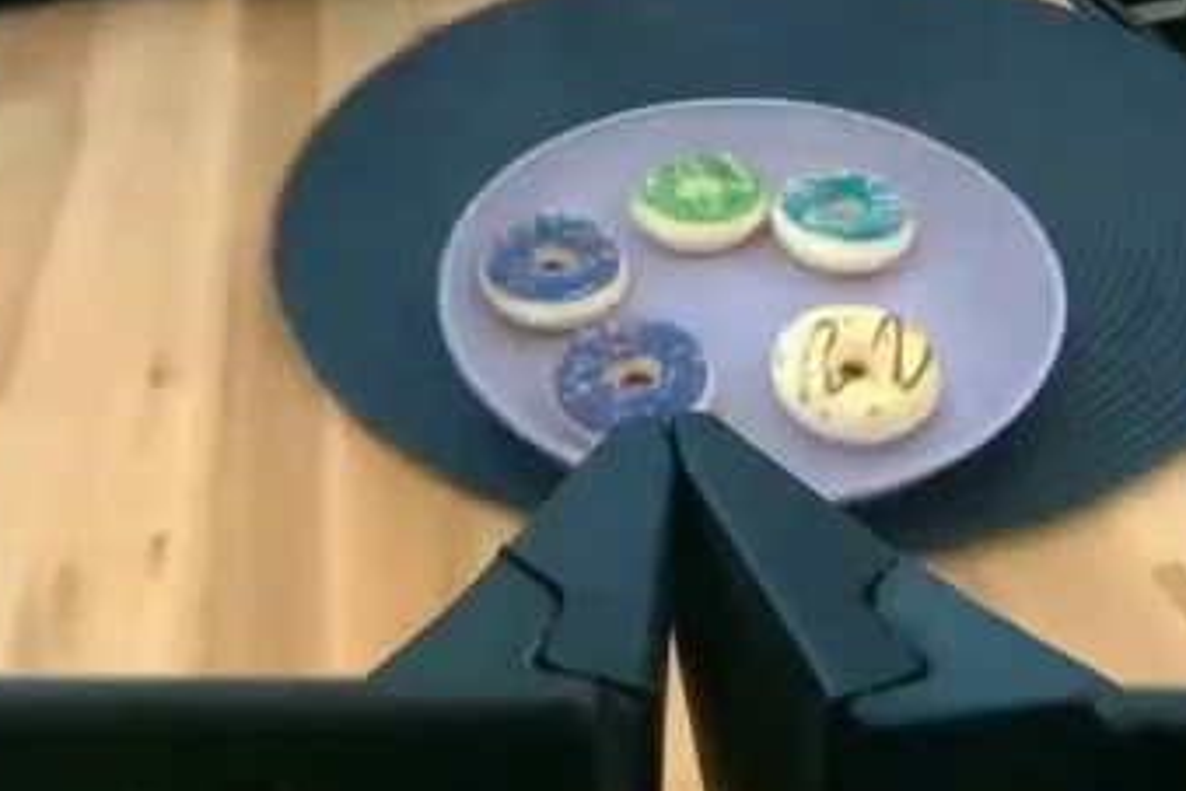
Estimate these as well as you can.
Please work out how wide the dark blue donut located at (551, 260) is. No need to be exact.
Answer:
2 in
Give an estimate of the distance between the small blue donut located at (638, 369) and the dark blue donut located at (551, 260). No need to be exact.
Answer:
2 in
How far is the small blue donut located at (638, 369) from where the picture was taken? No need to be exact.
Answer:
14 in
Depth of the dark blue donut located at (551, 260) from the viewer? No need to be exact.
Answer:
15 in
